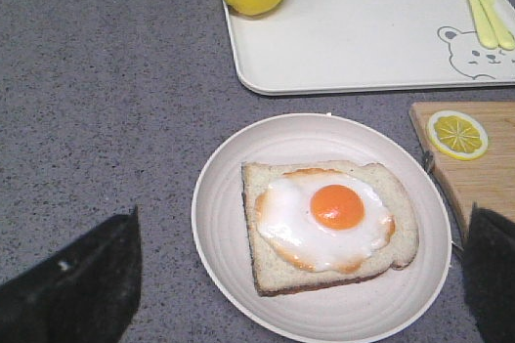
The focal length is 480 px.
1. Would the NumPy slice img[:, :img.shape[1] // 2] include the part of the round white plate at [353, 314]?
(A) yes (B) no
B
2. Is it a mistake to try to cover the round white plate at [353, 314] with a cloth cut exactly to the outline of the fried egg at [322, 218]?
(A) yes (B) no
A
